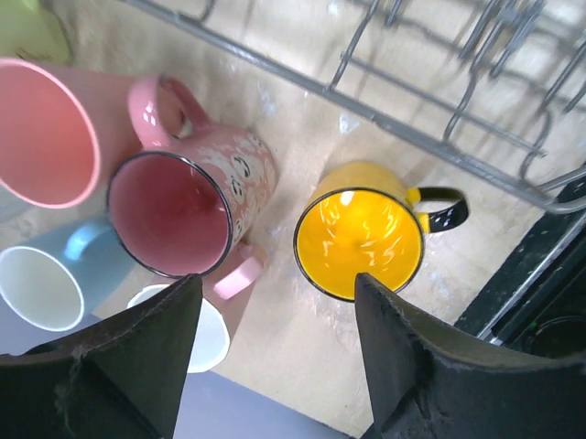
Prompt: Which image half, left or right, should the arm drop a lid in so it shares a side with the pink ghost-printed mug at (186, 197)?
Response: left

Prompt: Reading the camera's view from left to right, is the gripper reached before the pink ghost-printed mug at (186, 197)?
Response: no

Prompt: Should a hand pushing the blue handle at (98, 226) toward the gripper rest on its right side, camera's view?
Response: no

